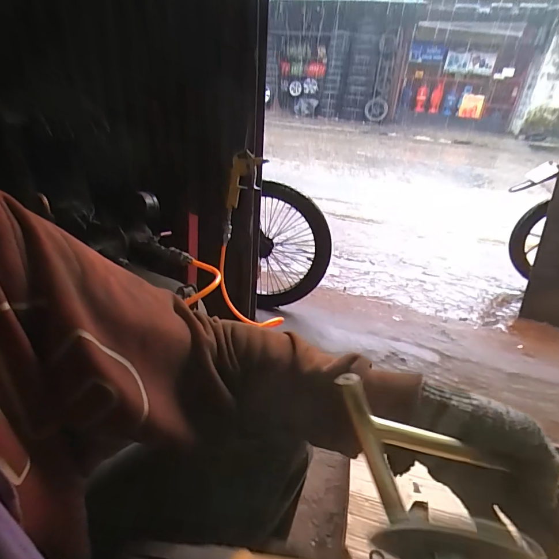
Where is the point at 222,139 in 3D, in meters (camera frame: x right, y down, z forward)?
(-0.136, -0.335, 0.883)

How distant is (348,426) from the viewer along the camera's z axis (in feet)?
1.122

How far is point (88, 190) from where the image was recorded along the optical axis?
0.574 m

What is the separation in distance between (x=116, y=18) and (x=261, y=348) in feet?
2.749

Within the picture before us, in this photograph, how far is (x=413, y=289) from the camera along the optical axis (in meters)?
1.921

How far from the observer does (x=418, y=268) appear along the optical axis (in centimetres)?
212.9

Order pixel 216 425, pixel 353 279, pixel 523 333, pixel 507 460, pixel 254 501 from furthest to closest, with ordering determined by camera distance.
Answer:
pixel 353 279
pixel 523 333
pixel 254 501
pixel 216 425
pixel 507 460

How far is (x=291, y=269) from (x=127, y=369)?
3.539ft

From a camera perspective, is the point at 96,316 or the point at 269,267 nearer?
the point at 96,316

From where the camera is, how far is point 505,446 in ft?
0.998

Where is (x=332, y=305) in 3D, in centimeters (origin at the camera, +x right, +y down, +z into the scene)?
(24.0, 11.6, 166.0)

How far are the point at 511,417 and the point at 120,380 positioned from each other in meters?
0.312

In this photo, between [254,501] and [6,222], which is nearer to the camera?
[6,222]

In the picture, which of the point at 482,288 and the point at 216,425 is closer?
the point at 216,425

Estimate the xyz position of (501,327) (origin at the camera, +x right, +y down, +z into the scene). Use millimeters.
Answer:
(987, 214, 1636)

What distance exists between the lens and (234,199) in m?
0.796

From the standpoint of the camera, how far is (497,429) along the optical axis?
0.299 m

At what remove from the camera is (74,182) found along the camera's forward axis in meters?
0.562

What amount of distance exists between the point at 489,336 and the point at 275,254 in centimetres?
96.0

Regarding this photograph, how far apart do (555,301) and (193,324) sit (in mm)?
1897

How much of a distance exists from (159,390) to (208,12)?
2.831 feet

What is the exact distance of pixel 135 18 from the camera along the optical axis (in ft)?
2.611

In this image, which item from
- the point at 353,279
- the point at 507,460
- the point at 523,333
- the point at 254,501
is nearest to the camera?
the point at 507,460
